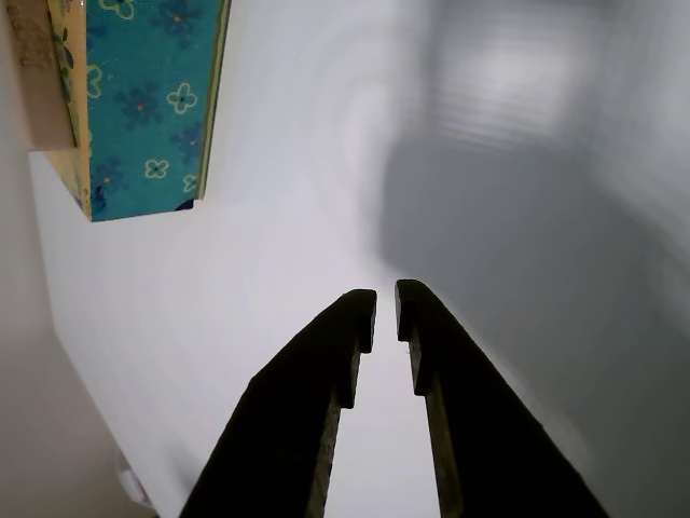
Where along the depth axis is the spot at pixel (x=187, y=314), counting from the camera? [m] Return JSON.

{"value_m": 0.276}

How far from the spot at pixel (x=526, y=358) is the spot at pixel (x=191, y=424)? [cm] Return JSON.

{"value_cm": 23.0}

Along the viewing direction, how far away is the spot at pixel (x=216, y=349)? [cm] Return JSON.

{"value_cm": 26.2}

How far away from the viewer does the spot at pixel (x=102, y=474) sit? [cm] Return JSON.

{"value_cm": 70.6}

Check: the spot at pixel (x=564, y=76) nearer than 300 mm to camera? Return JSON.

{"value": true}

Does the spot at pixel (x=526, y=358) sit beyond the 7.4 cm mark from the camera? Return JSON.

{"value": true}

